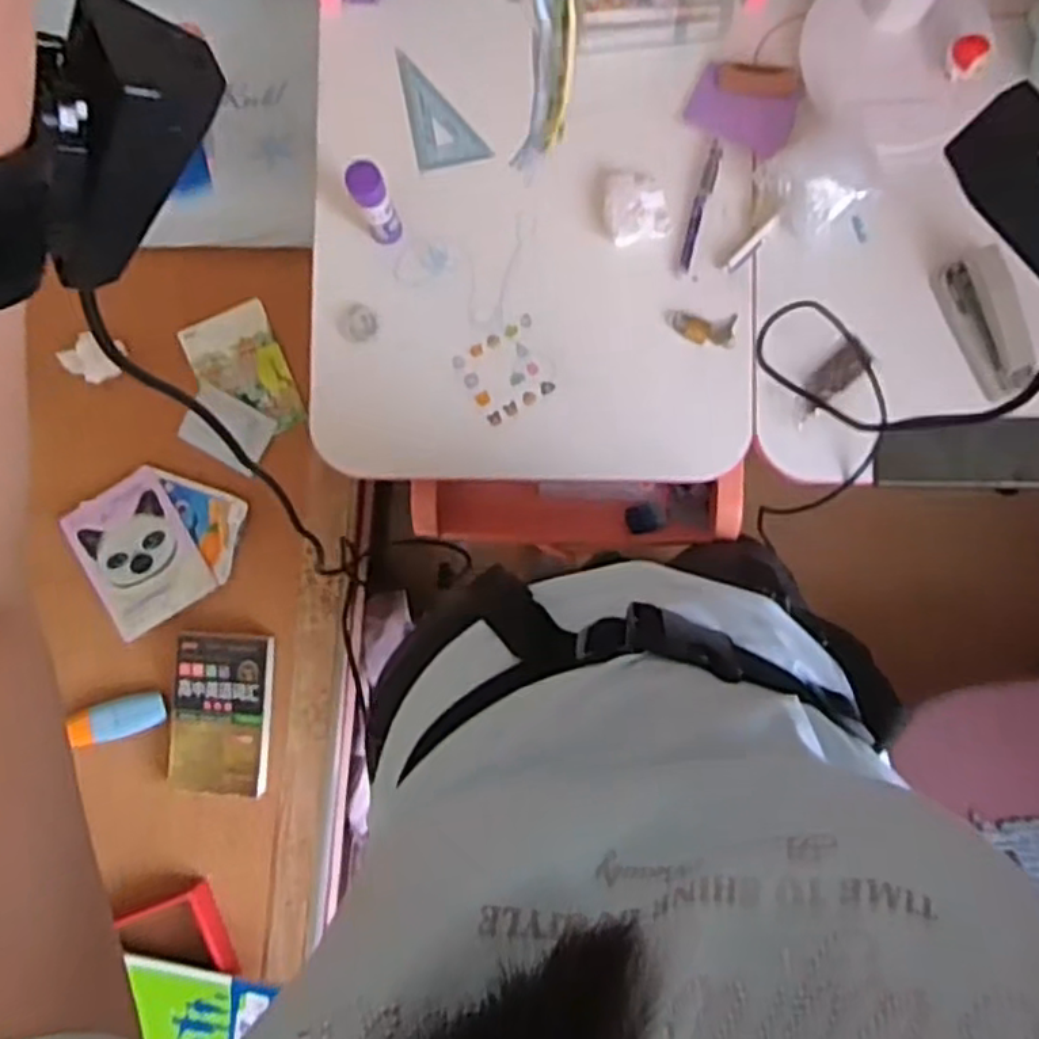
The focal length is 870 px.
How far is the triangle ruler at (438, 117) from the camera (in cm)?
80.9
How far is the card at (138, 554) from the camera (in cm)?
97.2
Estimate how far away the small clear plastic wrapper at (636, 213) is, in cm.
79.5
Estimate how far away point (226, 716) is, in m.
0.943
